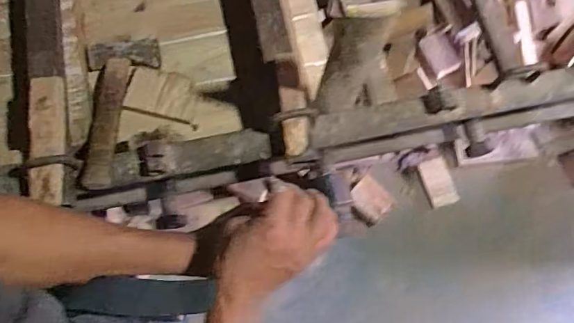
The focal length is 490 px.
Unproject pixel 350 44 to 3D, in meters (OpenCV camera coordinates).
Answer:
(0.073, -0.134, 0.566)

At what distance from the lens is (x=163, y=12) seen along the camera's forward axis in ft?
3.015

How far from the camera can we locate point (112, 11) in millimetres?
911

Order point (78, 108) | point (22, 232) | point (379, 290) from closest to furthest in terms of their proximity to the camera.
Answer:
point (22, 232), point (78, 108), point (379, 290)

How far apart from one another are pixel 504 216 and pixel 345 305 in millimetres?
574

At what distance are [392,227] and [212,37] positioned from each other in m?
0.925

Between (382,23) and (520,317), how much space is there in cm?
123.5

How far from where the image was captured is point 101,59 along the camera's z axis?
856mm

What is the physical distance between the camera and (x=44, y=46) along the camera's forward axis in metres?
0.839

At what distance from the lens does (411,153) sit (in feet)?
5.221

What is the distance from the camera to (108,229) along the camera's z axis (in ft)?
1.641

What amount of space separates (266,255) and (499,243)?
4.131 feet

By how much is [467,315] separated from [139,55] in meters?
1.177

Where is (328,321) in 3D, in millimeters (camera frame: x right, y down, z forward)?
(121, 469, 1444)

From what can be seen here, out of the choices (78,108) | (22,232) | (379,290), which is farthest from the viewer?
(379,290)

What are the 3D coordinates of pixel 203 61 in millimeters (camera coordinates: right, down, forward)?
(-148, -176, 870)

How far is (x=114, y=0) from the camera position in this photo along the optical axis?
92.4cm

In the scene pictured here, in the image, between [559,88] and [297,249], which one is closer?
[297,249]

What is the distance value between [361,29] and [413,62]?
1.162 m

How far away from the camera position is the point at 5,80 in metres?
0.869

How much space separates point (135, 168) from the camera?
2.466ft

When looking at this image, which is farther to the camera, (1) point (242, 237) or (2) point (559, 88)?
(2) point (559, 88)

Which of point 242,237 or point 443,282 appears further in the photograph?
point 443,282
